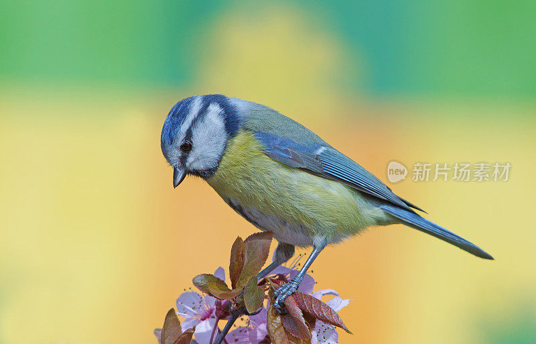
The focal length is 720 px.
In this picture, how far from the camera is the blue tit in centimeters? A rough figure will do. Return JSON.
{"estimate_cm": 23}
Longest side of the blue tit — how long in centimeters? A rough figure will do. Return JSON.
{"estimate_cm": 11}
For the blue tit, is its width over 3 centimetres? Return JSON.
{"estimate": true}
